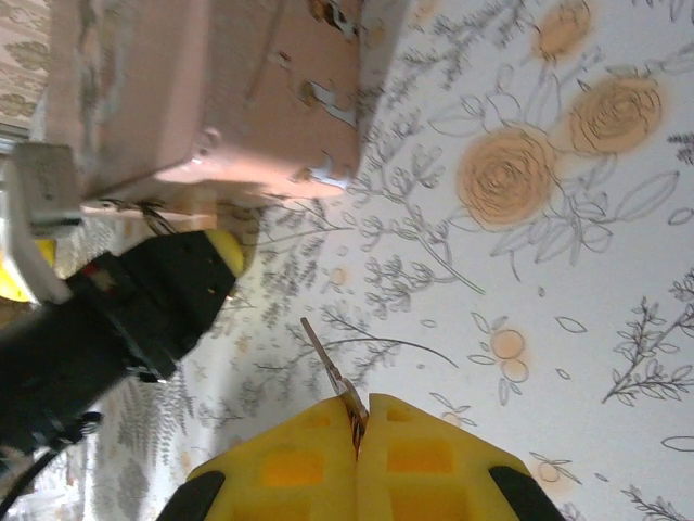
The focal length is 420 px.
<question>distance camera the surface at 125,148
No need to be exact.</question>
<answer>Somewhere near 205 mm.</answer>
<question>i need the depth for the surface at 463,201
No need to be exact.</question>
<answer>Roughly 178 mm.</answer>
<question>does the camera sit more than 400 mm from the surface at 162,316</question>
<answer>nope</answer>
